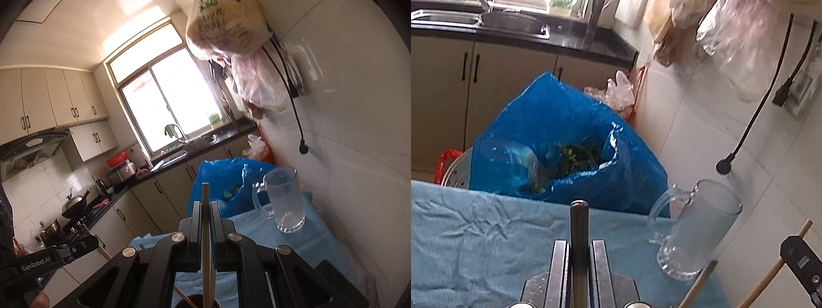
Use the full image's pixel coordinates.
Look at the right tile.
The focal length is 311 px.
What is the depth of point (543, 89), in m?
0.69
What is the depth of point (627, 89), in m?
1.15
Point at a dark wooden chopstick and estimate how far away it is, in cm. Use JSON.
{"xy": [579, 231], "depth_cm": 11.6}
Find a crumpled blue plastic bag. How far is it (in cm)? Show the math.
Pixel: (553, 135)
Endpoints: (486, 128), (654, 153)
Size in the image = sqrt((654 - 486)^2 + (153 - 128)^2) = 170 px
True size ≈ 40.9 cm
Distance from the camera = focal length * true size / size in the image = 311 * 40.9 / 170 = 74.8 cm
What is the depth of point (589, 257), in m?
0.11
